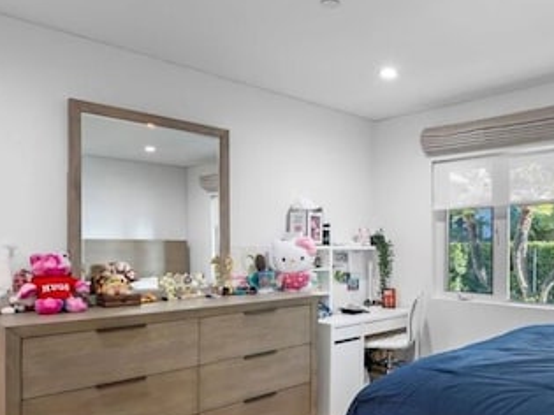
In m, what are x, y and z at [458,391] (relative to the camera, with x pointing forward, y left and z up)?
(1.89, -0.74, -0.76)

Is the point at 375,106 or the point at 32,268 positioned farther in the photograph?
the point at 375,106

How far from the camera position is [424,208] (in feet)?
13.9

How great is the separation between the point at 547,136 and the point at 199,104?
8.11 feet

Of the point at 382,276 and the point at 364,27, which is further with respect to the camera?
the point at 382,276

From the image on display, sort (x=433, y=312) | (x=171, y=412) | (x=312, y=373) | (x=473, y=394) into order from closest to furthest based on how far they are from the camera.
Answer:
(x=473, y=394)
(x=171, y=412)
(x=312, y=373)
(x=433, y=312)

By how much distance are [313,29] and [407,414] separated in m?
2.09

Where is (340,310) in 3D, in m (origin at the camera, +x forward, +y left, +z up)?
(4.17, -0.55, -0.88)

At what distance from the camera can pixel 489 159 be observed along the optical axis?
382 cm

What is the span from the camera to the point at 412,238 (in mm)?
4314

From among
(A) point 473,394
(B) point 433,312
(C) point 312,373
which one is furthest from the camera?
(B) point 433,312

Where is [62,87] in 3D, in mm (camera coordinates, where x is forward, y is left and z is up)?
(3148, 1157, 656)

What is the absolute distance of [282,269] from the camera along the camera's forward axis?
12.2 feet

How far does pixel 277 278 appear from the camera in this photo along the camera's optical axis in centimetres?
373

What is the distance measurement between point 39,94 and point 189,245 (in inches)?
46.2

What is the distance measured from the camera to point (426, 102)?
412cm

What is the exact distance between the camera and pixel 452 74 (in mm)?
3427

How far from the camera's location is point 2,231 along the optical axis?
291 cm

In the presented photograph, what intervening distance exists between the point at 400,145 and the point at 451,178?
2.09 ft

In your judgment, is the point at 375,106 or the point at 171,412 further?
the point at 375,106

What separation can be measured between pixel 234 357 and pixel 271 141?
5.77 feet

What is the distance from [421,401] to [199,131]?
236cm

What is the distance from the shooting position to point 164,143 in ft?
11.4
